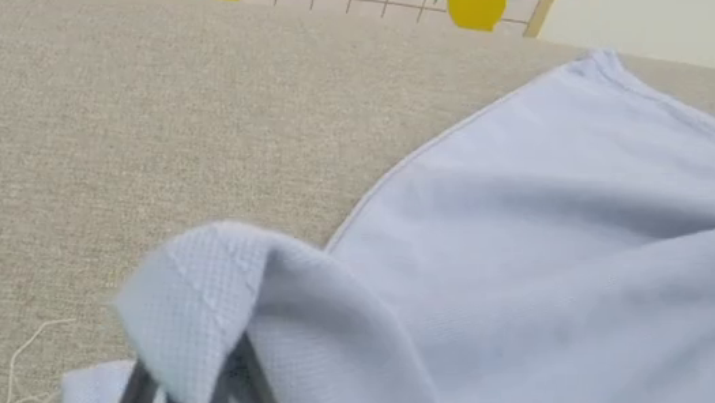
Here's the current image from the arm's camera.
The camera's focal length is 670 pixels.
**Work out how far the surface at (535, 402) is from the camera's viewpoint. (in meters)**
~0.222 m.

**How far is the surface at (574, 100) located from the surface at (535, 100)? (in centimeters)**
~2.3 cm.

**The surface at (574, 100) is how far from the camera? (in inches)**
~15.5 in.

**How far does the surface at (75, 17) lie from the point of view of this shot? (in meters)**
~0.367 m.

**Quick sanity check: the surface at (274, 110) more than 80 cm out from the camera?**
No.

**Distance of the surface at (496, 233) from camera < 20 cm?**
No.

